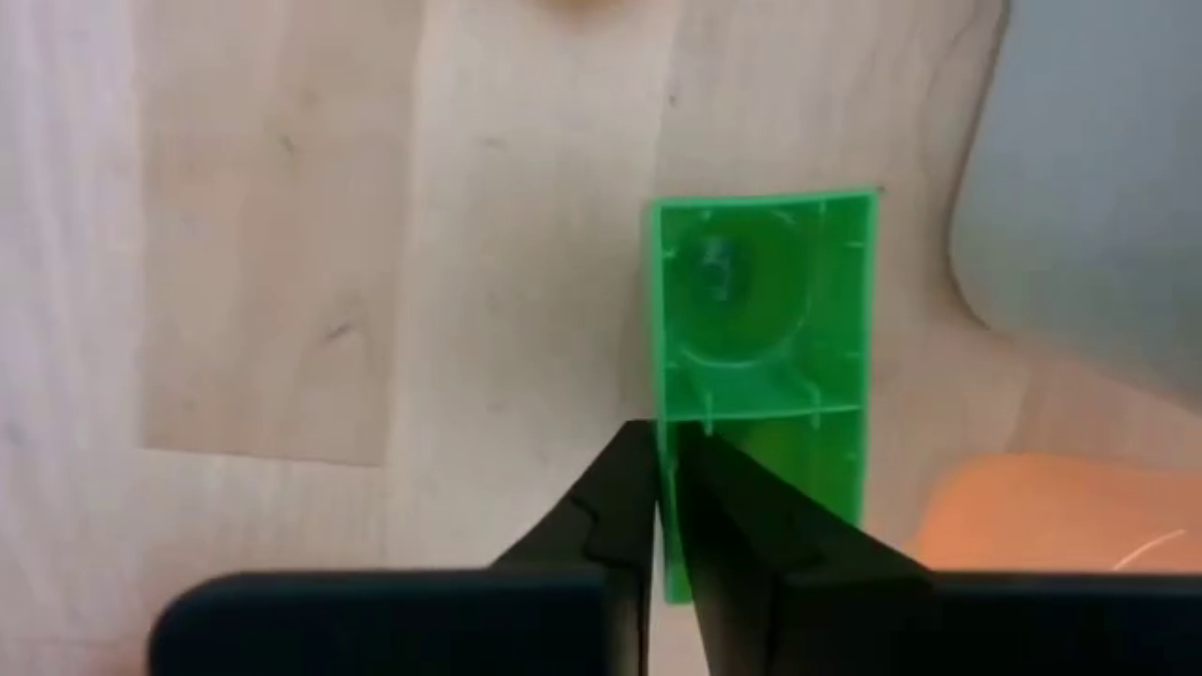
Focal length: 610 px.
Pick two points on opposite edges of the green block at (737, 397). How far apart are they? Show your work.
Physical span ≈ 3.1 cm
Opposite edges: (658, 401), (868, 391)
Apparent span = √((868 − 658)² + (401 − 391)²) = 210 px
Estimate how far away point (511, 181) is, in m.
0.118
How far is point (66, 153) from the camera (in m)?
0.108
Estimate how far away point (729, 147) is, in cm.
12.1
